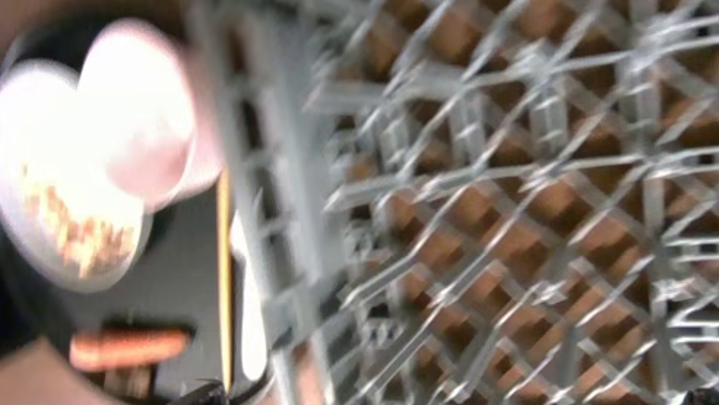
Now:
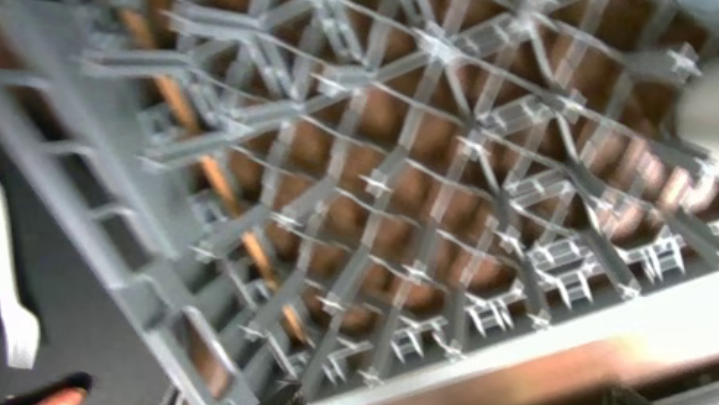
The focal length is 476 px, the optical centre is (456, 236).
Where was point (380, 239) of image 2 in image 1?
[512, 321]
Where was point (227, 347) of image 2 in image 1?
[334, 379]
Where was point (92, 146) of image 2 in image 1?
[284, 156]
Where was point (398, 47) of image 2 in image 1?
[600, 146]
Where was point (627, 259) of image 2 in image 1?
out of view
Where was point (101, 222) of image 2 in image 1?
[269, 236]
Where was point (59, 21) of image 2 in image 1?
[295, 39]
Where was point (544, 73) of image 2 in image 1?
out of view
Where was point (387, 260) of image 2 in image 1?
[514, 346]
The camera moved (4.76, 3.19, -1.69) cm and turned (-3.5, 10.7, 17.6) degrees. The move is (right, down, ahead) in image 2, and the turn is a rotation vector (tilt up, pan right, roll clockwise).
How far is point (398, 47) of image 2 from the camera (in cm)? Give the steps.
Same point in image 1: (600, 146)
Lens distortion: small
Corrected for the turn = (600, 146) rotated by (3.5, -10.7, -17.6) degrees = (473, 94)
Disparity in x = 473 - 398 = 75 px
Pixels from centre = 473 - 456 = 17 px
Depth = (focal length × move right - pixels from centre × move ahead) / disparity = (476 × 4.76 - 17 × (-1.69)) / 75 = (2265.76 - (-28.73)) / 75 = 2294.49 / 75 = 30.6 cm
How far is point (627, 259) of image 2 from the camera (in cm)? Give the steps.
Same point in image 1: out of view, so can't triangulate
Depth ≈ 33.6 cm
